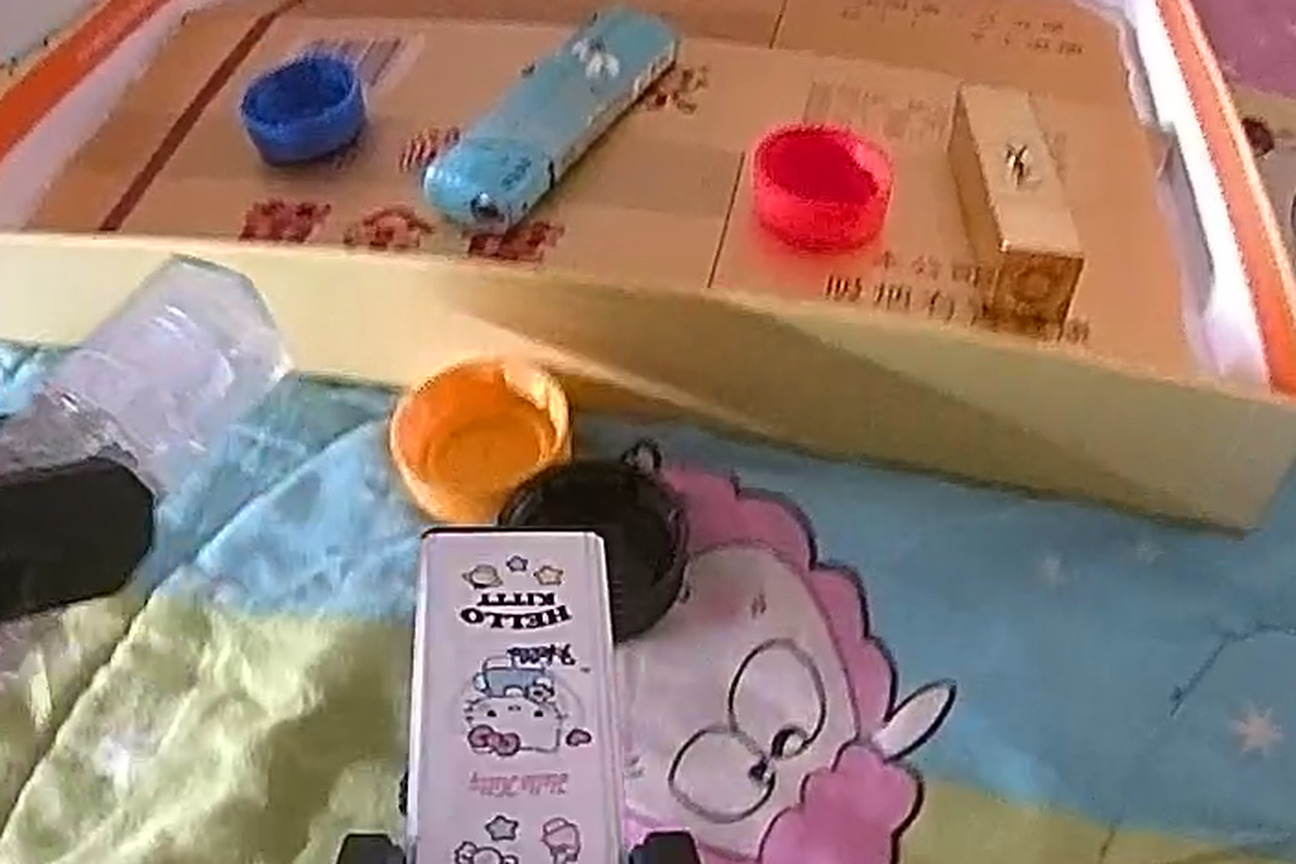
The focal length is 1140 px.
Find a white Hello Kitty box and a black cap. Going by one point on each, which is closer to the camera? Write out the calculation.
White Hello Kitty box: pixel (523, 855), depth ≈ 12.1 cm
Black cap: pixel (650, 552), depth ≈ 17.7 cm
Comparison: 12.1 < 17.7
Closer to the camera: white Hello Kitty box
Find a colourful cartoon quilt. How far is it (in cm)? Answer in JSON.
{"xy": [1184, 818], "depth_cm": 14.9}
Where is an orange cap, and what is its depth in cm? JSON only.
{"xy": [482, 440], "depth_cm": 19.9}
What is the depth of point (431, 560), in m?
0.148
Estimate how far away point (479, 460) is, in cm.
19.6
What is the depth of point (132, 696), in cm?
18.2
